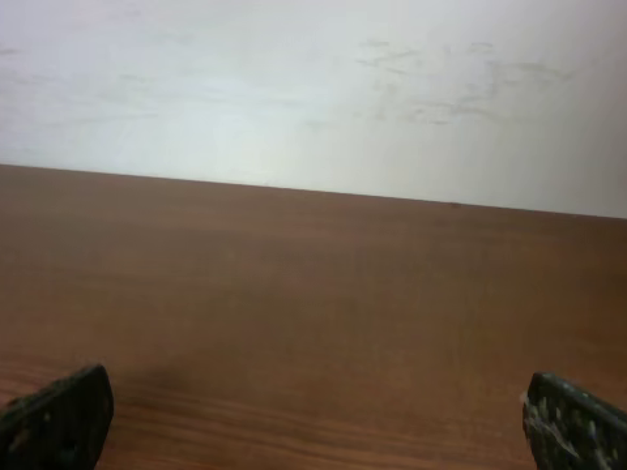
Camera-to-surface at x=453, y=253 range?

487 mm

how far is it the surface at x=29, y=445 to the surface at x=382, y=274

395 mm

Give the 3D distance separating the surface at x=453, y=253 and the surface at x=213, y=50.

403 mm

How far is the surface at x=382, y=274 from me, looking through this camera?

446 mm

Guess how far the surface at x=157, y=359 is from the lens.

331 mm

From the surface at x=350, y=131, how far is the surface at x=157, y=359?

391 mm

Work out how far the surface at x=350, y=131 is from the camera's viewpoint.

586 mm

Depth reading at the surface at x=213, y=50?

560 mm

